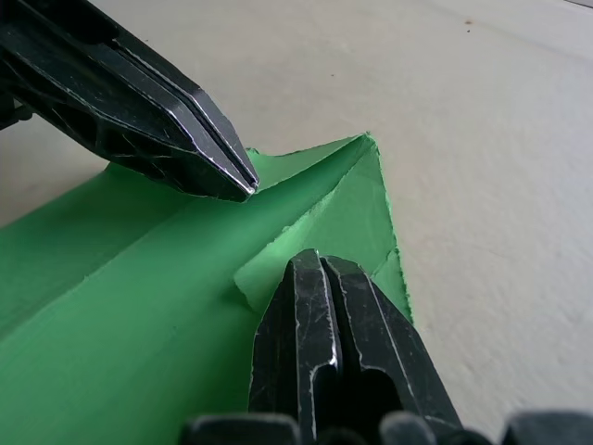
What's the straight distance from pixel (501, 253) over to pixel (525, 61), in centimetres? 11.1
What's the z-distance of pixel (544, 303) from the camera, in centimetres? 9.9
Could you estimate how far pixel (501, 253) is from the camera, in centimetres? 11.0
depth check: pixel (525, 61) vs pixel (384, 280), which is farther pixel (525, 61)
how far between pixel (544, 303) and pixel (326, 48)
[centimetres] 14.6
Estimate how far from the lens pixel (60, 251) is. [centimetres] 11.4
Report the depth value at pixel (397, 234). [centimetres] 11.4
Now find how far pixel (397, 234) is from pixel (60, 251). [centimetres] 10.7
